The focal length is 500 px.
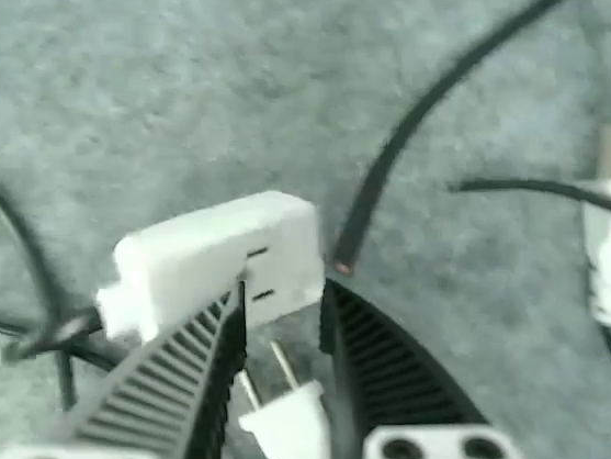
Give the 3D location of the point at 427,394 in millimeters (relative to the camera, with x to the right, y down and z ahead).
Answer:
(21, 29, 89)

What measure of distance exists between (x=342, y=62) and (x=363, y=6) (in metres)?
0.02

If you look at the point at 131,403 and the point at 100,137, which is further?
the point at 100,137

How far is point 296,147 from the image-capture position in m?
0.14

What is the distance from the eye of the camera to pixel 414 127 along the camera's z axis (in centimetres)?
13.7

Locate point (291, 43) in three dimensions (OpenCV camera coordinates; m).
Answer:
(-0.004, -0.054, 0.142)

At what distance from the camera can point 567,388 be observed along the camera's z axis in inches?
5.36

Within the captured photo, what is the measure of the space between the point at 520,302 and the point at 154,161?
11.0 cm

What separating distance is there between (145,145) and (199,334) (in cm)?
6.8

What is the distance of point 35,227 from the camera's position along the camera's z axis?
14.9 cm

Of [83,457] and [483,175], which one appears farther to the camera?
[483,175]

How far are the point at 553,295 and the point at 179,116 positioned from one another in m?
0.12

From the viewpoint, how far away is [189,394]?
87mm

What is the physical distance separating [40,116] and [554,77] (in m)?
0.15

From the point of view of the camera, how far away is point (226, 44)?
0.468ft

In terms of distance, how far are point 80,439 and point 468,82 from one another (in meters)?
0.12

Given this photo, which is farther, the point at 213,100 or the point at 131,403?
the point at 213,100

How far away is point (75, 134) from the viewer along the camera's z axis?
0.15m

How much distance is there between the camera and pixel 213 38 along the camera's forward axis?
0.14 metres

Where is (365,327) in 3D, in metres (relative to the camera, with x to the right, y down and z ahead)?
(0.013, 0.021, 0.108)

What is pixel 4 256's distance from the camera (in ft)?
0.49
